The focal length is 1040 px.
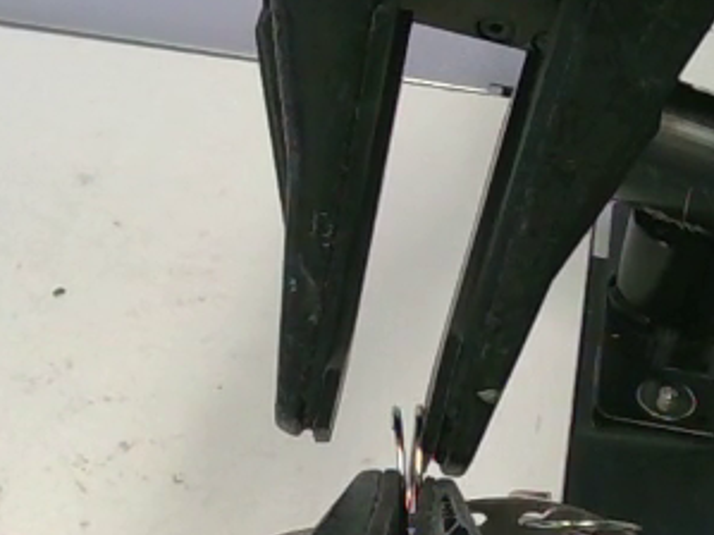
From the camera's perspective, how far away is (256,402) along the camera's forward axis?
522mm

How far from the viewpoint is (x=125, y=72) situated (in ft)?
2.612

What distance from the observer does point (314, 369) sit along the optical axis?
14.8cm

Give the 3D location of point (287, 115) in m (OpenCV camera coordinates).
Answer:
(-0.008, -0.019, 0.136)

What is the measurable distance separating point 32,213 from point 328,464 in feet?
0.892

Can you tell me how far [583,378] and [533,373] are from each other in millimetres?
27

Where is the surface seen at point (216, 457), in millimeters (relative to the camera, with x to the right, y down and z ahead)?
(-66, 91, 492)

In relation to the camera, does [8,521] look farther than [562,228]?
Yes

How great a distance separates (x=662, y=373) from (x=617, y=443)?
0.056 m

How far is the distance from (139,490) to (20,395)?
92mm

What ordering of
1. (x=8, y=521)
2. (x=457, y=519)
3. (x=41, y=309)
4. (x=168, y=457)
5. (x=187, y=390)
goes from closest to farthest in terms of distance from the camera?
(x=457, y=519), (x=8, y=521), (x=168, y=457), (x=187, y=390), (x=41, y=309)

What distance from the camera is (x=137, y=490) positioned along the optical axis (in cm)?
47.5

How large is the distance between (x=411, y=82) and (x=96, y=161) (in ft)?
0.800

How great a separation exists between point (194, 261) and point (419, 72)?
0.310 m

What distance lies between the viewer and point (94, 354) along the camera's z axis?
54.9 centimetres

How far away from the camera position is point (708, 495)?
0.472 m

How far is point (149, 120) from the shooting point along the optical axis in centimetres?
74.2

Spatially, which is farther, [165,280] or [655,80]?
[165,280]

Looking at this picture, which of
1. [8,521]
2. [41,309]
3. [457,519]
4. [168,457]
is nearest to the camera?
[457,519]

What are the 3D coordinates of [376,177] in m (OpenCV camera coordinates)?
(0.003, -0.012, 0.141)

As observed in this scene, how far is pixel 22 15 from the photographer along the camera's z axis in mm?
926

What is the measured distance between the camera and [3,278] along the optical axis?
1.967 feet

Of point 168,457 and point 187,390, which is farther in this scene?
point 187,390
